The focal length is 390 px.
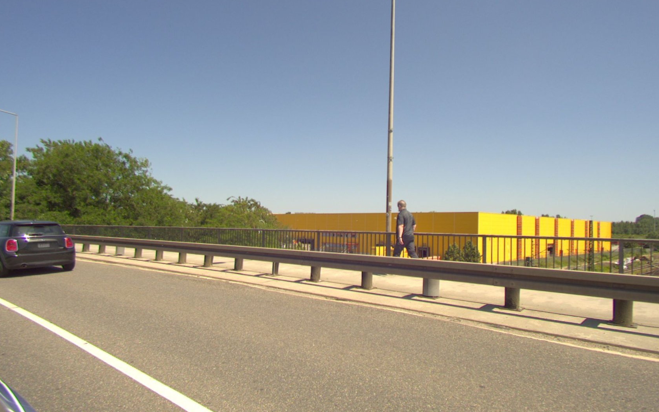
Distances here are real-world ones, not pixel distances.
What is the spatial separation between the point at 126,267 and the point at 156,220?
25295mm

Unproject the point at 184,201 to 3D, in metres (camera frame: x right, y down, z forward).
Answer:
(-20.59, -0.66, 55.28)

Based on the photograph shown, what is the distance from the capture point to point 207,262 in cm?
1213

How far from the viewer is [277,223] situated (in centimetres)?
4762

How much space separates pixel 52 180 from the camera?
3498 cm

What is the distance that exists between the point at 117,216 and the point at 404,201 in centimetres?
2921

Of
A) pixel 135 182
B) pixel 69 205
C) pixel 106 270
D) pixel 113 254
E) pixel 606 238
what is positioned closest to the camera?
pixel 606 238

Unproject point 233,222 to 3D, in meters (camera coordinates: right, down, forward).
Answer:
(-10.52, 1.81, 42.73)

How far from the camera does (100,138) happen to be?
106 ft

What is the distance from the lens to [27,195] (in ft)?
96.0

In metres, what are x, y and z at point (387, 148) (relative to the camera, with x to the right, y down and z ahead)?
(1.58, -1.51, 10.72)

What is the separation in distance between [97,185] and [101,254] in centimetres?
1850

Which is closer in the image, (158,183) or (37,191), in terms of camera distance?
(37,191)

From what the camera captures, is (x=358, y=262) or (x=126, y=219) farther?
(x=126, y=219)

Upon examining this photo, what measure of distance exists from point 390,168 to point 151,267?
287 inches

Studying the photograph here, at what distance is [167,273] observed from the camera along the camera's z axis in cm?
997

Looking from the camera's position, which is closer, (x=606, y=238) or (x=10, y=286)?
(x=606, y=238)

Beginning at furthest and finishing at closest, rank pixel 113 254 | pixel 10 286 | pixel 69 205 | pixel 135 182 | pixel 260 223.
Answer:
1. pixel 260 223
2. pixel 69 205
3. pixel 135 182
4. pixel 113 254
5. pixel 10 286

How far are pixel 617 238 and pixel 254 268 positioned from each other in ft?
26.5

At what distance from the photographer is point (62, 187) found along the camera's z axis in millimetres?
34854

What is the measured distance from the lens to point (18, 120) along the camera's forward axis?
2716 centimetres

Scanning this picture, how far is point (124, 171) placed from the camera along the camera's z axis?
113 ft

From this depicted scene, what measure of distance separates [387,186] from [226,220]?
35819 millimetres
